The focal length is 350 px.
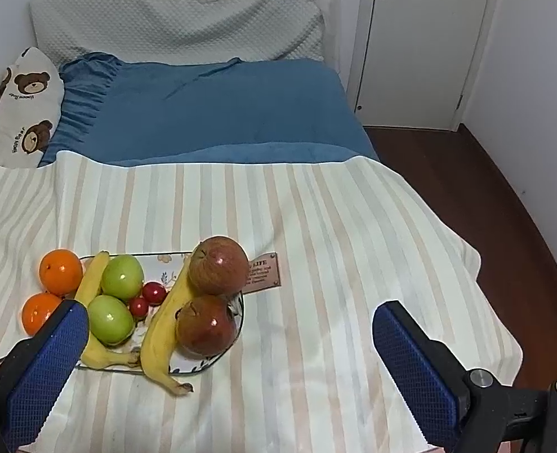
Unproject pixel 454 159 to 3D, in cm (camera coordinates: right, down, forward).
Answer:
(118.9, -42.4, 207.7)

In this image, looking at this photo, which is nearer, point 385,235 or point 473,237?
point 385,235

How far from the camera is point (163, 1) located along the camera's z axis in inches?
52.13

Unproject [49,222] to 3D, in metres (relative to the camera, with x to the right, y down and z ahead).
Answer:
(-0.356, -0.002, 0.457)

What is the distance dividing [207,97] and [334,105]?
50.2 centimetres

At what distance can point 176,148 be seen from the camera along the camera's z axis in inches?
41.75

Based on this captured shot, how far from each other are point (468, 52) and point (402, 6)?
637 mm

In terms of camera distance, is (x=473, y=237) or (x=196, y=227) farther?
(x=473, y=237)

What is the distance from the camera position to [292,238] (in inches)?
18.47

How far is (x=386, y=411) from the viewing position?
32.8cm

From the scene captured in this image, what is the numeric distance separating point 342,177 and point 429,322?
278 millimetres

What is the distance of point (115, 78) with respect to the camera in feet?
4.52

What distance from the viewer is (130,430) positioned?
1.019ft

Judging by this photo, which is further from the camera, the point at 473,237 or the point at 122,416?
the point at 473,237

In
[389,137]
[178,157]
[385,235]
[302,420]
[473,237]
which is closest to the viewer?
[302,420]

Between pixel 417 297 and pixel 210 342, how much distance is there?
0.831 feet

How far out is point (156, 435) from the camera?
31.0 cm

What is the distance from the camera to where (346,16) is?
1592mm

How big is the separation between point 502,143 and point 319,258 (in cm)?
211.2

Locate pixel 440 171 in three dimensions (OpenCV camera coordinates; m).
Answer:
(1.012, -0.323, 1.960)

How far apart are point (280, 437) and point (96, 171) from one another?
478mm

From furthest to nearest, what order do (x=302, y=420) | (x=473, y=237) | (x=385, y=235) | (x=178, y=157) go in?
(x=473, y=237) > (x=178, y=157) > (x=385, y=235) > (x=302, y=420)

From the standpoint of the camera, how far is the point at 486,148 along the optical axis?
2052mm
